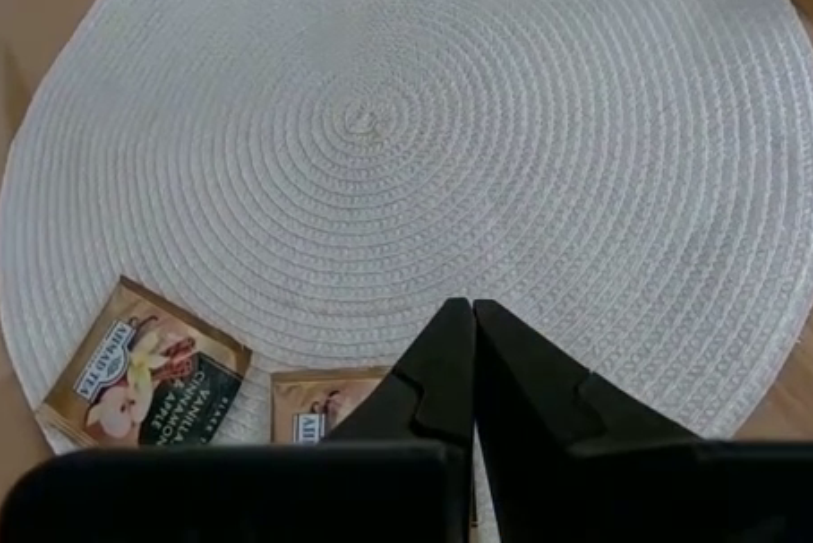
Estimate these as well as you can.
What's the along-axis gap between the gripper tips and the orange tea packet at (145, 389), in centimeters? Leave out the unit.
9.3
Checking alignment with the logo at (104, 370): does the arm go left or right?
left
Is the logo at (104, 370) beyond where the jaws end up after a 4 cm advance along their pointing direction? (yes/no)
yes
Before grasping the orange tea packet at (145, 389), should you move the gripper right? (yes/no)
no
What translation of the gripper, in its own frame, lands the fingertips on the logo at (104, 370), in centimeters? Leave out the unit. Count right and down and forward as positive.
-13.9, 8.1, 10.1
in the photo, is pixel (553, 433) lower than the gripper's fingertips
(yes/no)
yes
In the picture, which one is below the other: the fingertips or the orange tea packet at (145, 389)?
the orange tea packet at (145, 389)
